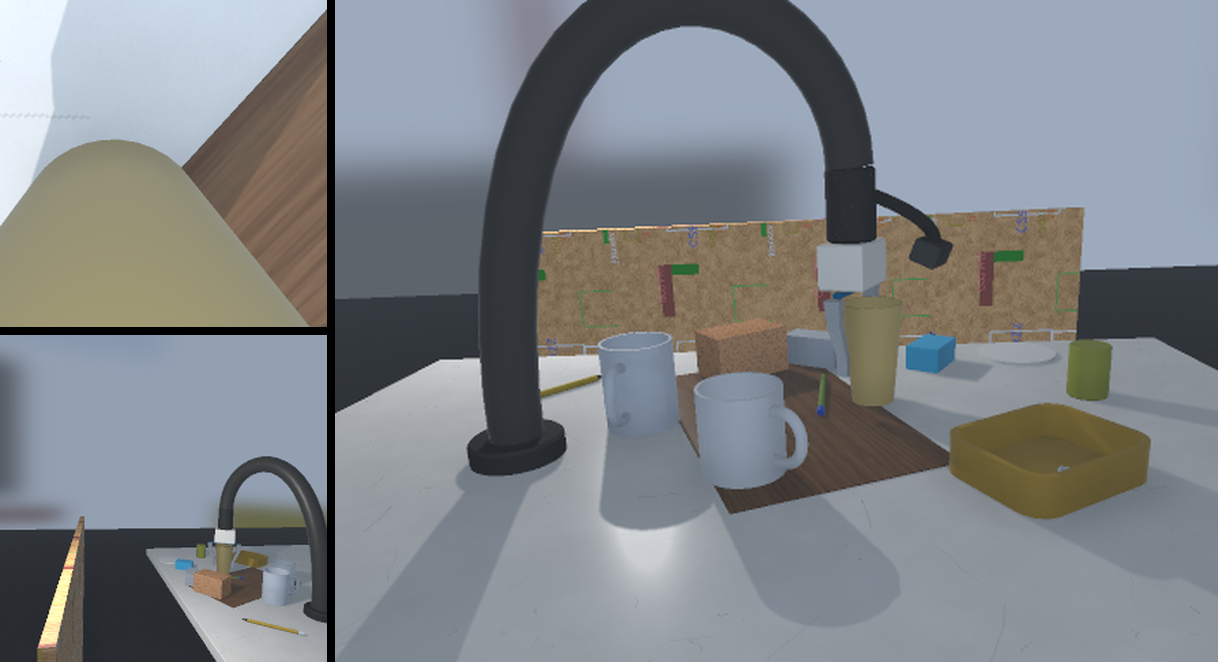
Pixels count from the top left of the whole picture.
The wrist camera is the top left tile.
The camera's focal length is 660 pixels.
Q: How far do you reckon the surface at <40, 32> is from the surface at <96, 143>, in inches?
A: Roughly 1in in a straight line.
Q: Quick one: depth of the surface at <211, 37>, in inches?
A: That's 6in.
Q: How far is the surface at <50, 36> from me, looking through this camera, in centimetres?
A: Roughly 15cm.
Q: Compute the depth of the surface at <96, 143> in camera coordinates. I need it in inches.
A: Depth: 6in.
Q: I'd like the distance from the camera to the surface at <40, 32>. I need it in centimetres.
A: The surface at <40, 32> sits about 15cm away.
